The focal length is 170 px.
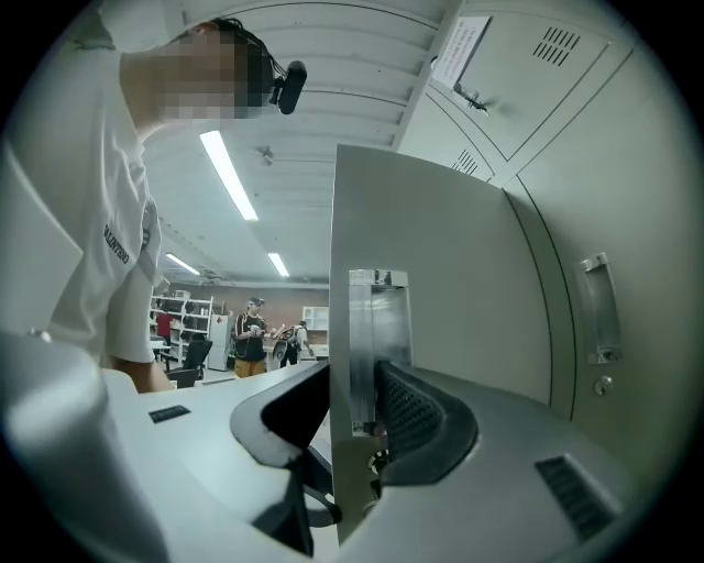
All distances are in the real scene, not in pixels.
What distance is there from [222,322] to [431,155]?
5.328m

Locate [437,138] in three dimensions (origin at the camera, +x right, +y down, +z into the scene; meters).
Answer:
(0.216, -0.362, 0.320)

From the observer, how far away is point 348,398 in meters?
0.098

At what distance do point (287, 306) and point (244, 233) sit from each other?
2520mm

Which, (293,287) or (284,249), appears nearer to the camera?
(284,249)

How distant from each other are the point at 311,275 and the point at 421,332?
493.7 cm

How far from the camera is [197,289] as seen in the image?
13.951 ft

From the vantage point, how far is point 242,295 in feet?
14.775

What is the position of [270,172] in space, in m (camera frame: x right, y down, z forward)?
(-0.954, -1.251, 1.619)

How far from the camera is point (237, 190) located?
138.5cm

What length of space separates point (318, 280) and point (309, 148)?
12.435 feet

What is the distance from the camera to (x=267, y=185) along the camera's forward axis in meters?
1.799

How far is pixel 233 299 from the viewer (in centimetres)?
442.6

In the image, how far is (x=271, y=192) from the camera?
1.934m

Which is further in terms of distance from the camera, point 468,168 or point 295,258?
point 295,258

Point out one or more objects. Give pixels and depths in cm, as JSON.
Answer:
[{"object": "door", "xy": [439, 276], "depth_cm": 11.8}]

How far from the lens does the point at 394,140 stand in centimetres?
133.8

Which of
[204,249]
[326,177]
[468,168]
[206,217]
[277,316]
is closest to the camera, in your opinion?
[468,168]
